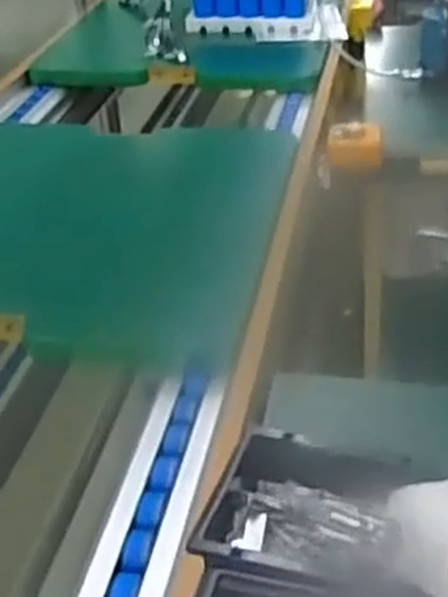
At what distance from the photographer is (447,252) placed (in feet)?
7.701

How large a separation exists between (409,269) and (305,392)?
5.080 ft

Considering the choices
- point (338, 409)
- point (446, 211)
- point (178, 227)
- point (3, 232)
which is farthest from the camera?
point (446, 211)

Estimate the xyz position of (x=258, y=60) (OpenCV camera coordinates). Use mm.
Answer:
(62, -435, 1598)

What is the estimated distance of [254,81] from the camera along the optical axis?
1648 millimetres

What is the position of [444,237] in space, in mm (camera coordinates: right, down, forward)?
(589, -162, 2340)

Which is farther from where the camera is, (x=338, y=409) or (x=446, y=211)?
(x=446, y=211)

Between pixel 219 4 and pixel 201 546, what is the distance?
3.859 feet

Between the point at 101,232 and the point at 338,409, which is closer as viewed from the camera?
the point at 338,409

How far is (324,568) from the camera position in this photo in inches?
24.72

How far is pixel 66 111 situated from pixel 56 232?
0.751ft

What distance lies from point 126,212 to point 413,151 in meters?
0.495

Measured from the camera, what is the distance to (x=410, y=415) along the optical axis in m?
0.904

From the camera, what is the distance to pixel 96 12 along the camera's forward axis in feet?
6.009

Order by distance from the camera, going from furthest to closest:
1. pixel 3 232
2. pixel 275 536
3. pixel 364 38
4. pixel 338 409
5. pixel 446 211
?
pixel 446 211 → pixel 364 38 → pixel 3 232 → pixel 338 409 → pixel 275 536

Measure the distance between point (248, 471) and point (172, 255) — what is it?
77.5cm

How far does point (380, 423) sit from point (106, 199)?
0.642 metres

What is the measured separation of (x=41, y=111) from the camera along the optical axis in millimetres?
1394

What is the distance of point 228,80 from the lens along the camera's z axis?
1613 mm

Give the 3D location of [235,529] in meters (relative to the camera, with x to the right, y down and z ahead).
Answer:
(0.009, 0.160, 0.647)

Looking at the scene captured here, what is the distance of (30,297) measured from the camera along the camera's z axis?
132.8 centimetres

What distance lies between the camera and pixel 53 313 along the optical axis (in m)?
1.346

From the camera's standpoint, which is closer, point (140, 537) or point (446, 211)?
point (140, 537)
